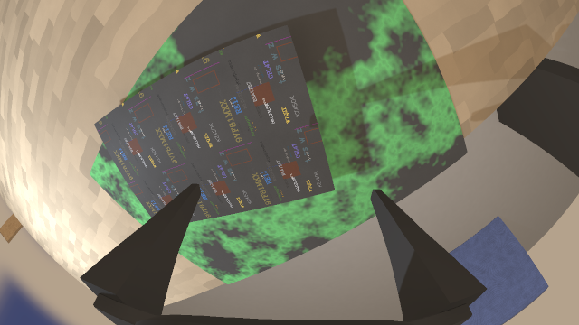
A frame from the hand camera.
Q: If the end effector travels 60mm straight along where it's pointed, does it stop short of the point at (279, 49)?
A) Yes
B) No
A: B
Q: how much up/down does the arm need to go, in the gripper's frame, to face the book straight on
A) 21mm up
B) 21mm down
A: A
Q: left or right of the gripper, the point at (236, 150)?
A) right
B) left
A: B
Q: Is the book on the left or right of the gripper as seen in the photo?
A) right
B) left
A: B
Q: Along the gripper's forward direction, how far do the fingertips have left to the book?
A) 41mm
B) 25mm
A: A
